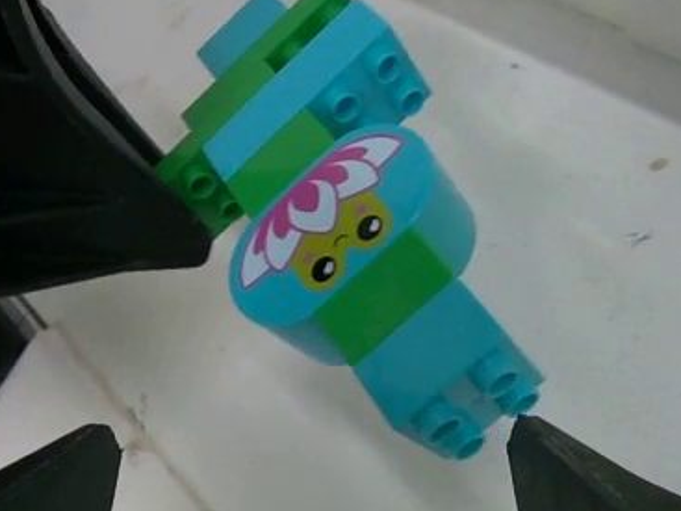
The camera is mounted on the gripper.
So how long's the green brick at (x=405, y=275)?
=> Approximately 3.1 cm
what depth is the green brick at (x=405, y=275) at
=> Approximately 16.7 cm
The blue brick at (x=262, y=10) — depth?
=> Approximately 23.0 cm
